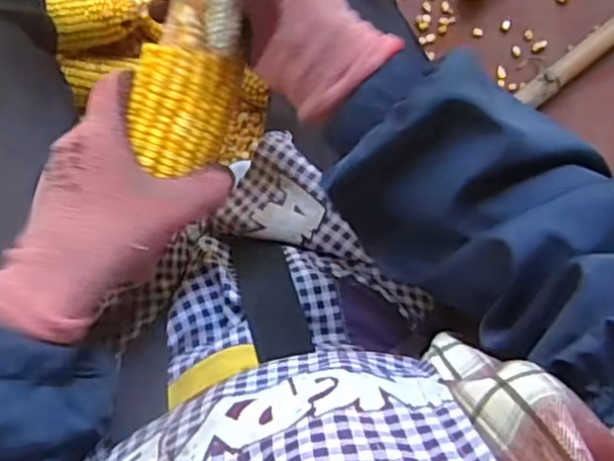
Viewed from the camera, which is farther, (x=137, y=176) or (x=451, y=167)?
(x=137, y=176)

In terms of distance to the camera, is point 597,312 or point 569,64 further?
point 569,64

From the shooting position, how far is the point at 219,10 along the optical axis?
12.42 inches

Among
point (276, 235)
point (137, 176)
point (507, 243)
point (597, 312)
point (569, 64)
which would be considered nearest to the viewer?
point (597, 312)

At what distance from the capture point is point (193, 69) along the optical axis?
0.337m

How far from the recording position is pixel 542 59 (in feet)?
2.674

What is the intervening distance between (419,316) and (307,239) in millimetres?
85

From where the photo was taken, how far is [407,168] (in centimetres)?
30.4

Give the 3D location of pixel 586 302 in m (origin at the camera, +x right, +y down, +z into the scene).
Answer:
(0.113, 0.029, 0.254)

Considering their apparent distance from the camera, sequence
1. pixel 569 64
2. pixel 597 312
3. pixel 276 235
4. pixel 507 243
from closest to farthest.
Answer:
pixel 597 312
pixel 507 243
pixel 276 235
pixel 569 64

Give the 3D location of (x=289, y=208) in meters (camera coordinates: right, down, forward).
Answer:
(-0.011, -0.015, 0.419)

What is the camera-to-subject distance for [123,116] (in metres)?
0.343

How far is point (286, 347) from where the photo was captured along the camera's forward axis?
1.148 ft

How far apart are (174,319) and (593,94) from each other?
668mm

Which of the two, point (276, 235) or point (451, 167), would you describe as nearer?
point (451, 167)

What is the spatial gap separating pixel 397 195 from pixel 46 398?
0.611 feet

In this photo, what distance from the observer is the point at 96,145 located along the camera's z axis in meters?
0.327

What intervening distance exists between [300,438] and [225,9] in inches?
8.16

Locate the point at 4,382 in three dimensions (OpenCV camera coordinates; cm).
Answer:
(-13.1, 6.5, 28.8)

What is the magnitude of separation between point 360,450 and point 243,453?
45 millimetres

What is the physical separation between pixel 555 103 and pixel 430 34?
0.620 feet

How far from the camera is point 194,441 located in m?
0.240

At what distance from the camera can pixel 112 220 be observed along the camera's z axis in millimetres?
314
